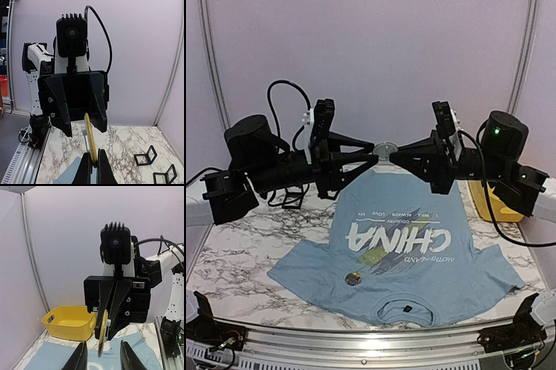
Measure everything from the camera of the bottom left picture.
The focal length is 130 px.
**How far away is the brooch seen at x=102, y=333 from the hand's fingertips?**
Approx. 2 cm.

